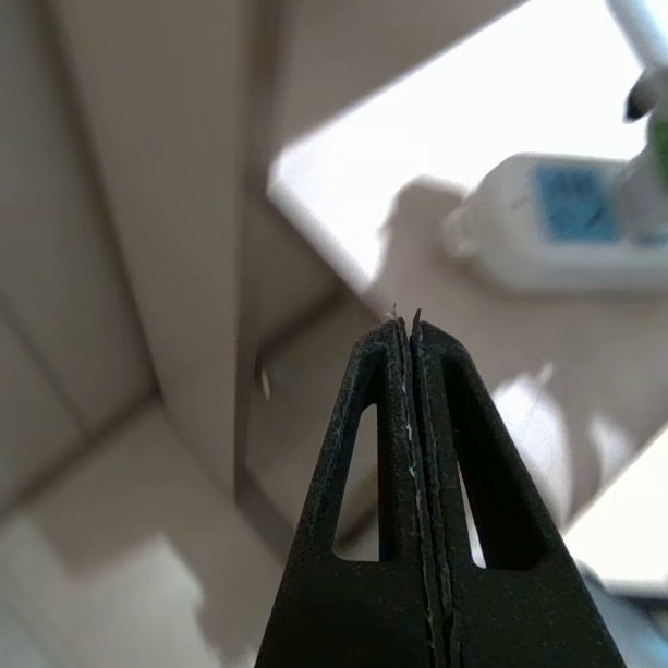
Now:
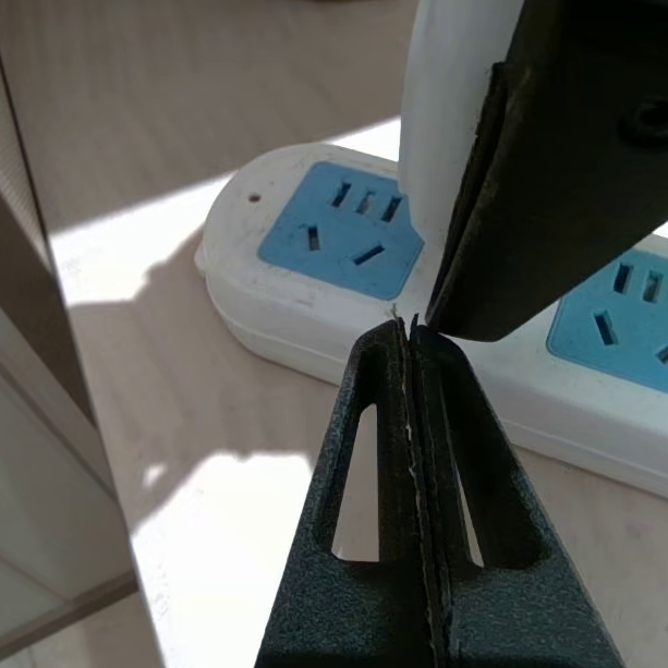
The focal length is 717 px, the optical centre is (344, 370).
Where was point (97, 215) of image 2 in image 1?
[274, 148]
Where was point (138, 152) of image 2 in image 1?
[277, 97]
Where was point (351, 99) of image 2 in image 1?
[399, 45]
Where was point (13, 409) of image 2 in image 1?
[4, 312]
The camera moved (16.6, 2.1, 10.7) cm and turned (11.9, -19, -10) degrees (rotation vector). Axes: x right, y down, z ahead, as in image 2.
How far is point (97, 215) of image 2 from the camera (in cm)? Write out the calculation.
Same point in image 1: (274, 148)
Lens distortion: small
Without the rotation = (274, 148) rotated by (-11.9, 19, 10) degrees = (539, 312)
Shift in x = 539 - 97 = 442 px
Pixels from centre = 539 - 344 = 195 px
Depth = (focal length * move right - pixels from centre * move ahead) / shift = (717 * 16.6 - 195 * 10.7) / 442 = (11902.2 - 2086.5) / 442 = 9815.7 / 442 = 22.2 cm
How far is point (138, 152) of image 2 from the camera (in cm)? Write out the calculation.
Same point in image 1: (277, 97)
Lens distortion: small
Without the rotation = (277, 97) rotated by (-11.9, 19, 10) degrees = (550, 265)
Shift in x = 550 - 138 = 412 px
Pixels from centre = 550 - 344 = 206 px
Depth = (focal length * move right - pixels from centre * move ahead) / shift = (717 * 16.6 - 206 * 10.7) / 412 = (11902.2 - 2204.2) / 412 = 9698 / 412 = 23.5 cm
